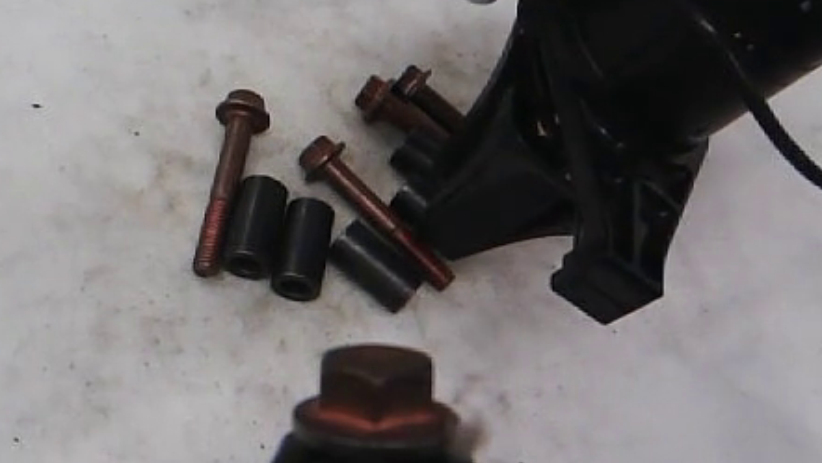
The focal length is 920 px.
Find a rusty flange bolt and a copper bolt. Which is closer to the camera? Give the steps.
Rusty flange bolt: at (374, 404), depth ≈ 10.5 cm
Copper bolt: at (320, 162), depth ≈ 34.1 cm
Comparison: 10.5 < 34.1
Answer: rusty flange bolt
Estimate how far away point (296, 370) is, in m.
0.310
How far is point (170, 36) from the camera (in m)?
0.363
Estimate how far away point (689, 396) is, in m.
0.361
